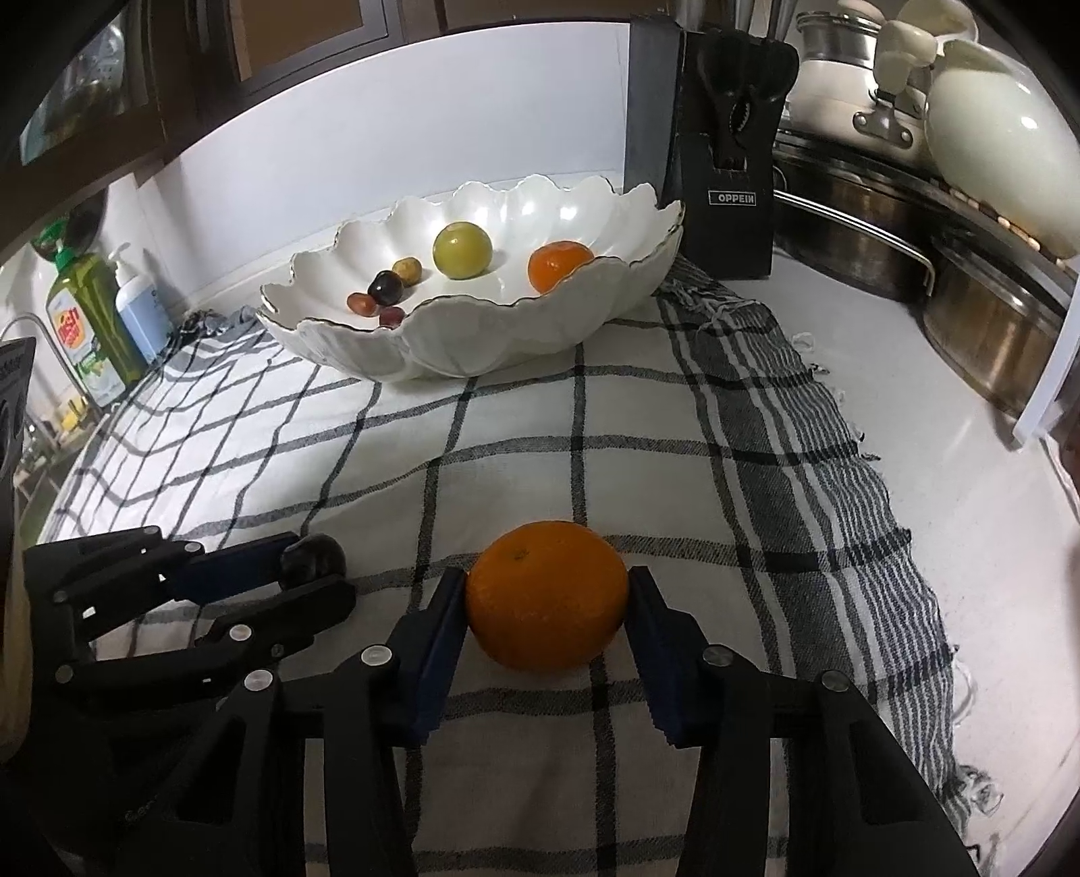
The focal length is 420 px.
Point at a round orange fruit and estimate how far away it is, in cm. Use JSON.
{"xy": [545, 591], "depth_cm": 9.8}
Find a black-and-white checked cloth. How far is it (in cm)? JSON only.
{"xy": [684, 434], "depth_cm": 17.8}
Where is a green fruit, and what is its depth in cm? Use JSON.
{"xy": [463, 245], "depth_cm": 28.0}
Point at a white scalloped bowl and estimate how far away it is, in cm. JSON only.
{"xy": [481, 324], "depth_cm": 15.5}
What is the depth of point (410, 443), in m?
0.195
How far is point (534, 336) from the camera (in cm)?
17.7
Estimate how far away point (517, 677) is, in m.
0.118
